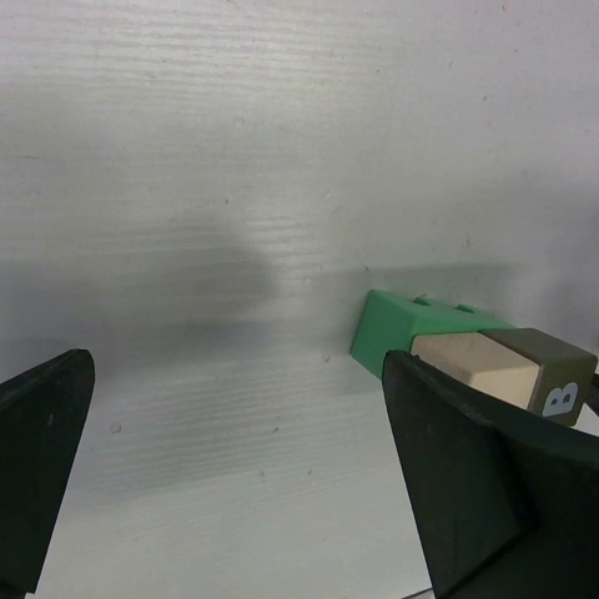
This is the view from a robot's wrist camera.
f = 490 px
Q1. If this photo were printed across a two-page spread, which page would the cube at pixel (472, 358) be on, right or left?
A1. right

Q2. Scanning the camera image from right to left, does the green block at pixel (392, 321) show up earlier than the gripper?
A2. yes

